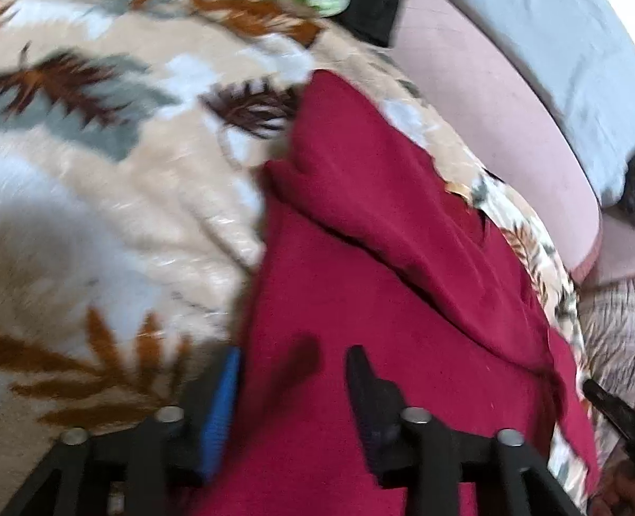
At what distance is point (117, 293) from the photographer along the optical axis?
0.107 meters

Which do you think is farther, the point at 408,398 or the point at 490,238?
the point at 490,238

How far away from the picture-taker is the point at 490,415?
0.195 m

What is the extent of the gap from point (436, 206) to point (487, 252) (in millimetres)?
135

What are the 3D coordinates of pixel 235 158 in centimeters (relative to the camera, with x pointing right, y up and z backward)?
(-4.8, 6.0, -18.7)

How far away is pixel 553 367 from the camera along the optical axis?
0.293m

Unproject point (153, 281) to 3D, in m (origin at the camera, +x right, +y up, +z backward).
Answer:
(-0.065, -0.009, -0.120)

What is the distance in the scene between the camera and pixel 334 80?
239 mm

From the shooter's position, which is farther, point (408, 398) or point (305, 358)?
point (408, 398)

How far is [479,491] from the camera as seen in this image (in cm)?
6.3

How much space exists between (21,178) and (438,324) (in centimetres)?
24.4

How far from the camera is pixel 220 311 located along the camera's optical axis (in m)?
0.134

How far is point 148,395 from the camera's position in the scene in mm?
101

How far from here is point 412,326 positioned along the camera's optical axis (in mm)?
188

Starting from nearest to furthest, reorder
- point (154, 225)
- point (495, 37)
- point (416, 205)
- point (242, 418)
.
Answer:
point (242, 418)
point (154, 225)
point (416, 205)
point (495, 37)

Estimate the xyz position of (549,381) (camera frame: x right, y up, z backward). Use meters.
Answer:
(0.270, -0.134, -0.287)

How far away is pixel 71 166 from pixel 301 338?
124mm

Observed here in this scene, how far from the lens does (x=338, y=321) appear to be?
155mm

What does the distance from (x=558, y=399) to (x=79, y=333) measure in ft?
1.418

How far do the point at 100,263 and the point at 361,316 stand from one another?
0.125 metres

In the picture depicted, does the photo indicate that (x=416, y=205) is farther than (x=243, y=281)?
Yes

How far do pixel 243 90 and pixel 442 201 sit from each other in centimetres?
22.3

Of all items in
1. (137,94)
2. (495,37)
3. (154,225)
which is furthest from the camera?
(495,37)
